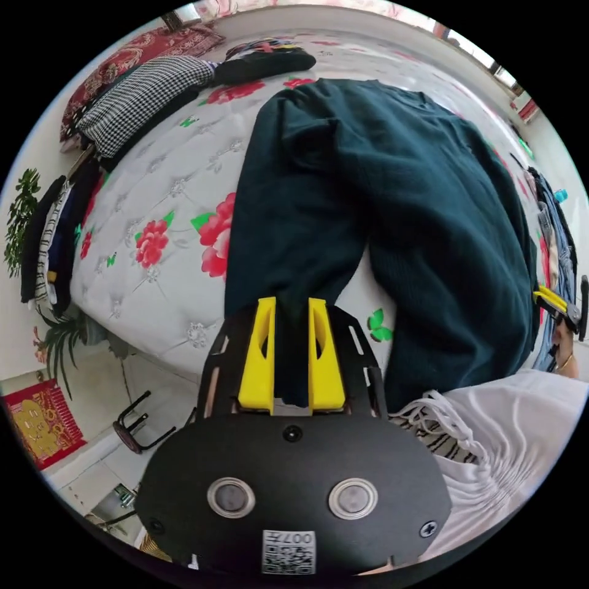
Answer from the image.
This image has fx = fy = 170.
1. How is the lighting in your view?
The scene is brightly and fairly evenly lit, with what looks like daylight.
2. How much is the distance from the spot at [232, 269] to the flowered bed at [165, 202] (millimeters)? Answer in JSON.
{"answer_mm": 171}
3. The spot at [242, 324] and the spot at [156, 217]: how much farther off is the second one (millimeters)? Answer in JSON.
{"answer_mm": 95}
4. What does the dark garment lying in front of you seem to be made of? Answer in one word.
Fabric
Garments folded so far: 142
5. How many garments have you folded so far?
You have folded 142 garments so far.
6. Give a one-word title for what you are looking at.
Laundry
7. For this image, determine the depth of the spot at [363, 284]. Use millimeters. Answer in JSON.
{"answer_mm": 167}
